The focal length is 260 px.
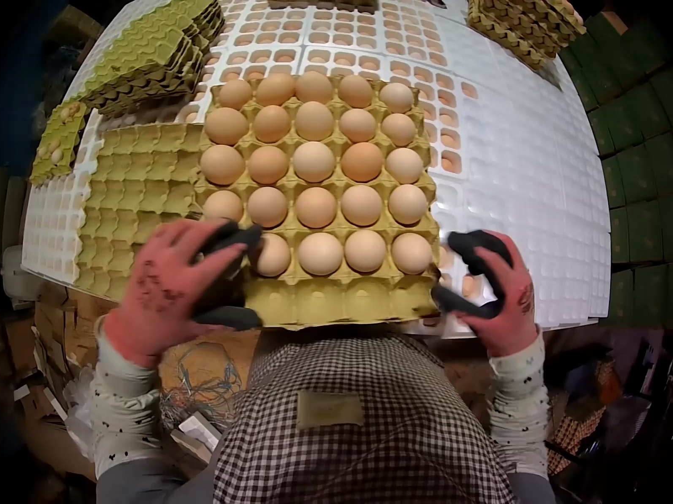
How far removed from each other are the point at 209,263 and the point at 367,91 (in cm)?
25.8

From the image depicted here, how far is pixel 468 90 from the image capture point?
0.490 m

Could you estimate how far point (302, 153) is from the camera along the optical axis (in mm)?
247

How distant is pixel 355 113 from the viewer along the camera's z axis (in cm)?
26.0

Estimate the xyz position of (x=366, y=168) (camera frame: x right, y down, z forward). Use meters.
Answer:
(0.032, -0.088, 0.260)

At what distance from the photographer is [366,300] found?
0.950 feet

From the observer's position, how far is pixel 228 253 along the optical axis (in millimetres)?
190

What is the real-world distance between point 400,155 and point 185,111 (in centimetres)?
47.6

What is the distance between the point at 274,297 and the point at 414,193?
0.191 metres

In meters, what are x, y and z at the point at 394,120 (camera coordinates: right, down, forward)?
(0.065, -0.150, 0.264)

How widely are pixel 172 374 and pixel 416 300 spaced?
1.574 m

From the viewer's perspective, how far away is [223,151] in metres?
0.238

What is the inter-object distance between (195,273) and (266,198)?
0.108 metres

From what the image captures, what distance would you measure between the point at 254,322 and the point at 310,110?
0.230m

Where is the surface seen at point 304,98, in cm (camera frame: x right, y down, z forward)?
(-3.7, -17.9, 26.2)

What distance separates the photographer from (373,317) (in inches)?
10.21

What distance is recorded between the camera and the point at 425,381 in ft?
0.827

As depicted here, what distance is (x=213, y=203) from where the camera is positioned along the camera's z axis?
0.768ft
